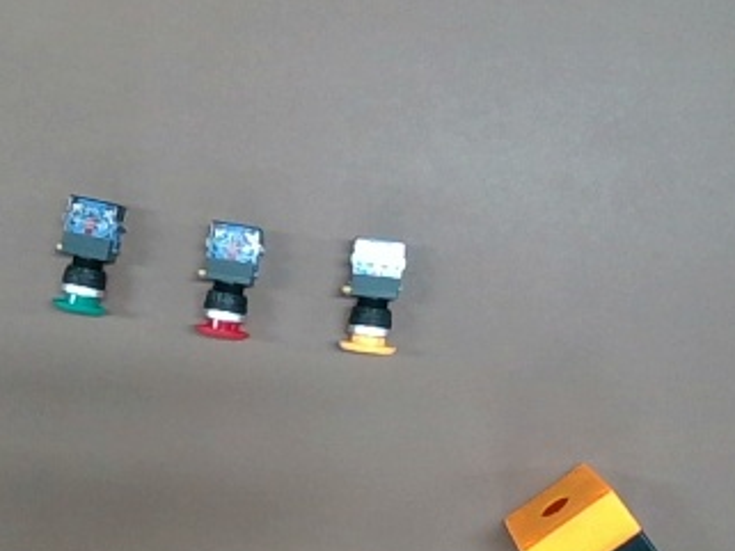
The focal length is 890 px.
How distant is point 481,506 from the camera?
2.072 feet

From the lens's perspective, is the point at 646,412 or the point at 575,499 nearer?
the point at 575,499

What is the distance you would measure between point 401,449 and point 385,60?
27.0 centimetres

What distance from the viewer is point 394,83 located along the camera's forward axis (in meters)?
0.619

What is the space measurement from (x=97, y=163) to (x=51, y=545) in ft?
0.921

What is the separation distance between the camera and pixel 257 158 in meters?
0.620

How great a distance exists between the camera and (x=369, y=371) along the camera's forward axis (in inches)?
24.69

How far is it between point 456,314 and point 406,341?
0.040 meters

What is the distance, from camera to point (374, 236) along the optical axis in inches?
24.54

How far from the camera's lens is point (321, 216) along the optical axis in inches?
24.51

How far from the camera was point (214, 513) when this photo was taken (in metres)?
0.630

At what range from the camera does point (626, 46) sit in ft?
2.033

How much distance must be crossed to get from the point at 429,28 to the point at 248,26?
122mm

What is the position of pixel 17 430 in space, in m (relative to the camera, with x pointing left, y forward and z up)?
(0.255, 0.625, -0.113)

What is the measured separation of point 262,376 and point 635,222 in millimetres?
281

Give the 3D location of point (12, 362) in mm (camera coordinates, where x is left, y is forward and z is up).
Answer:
(256, 624, -63)

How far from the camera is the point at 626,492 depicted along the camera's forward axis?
632 mm

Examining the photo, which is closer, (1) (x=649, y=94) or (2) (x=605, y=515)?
(2) (x=605, y=515)

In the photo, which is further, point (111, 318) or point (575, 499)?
point (111, 318)

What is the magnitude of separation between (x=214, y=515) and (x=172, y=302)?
0.158 m

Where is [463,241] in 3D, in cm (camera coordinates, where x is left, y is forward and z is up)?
(-6.6, 62.4, 2.3)
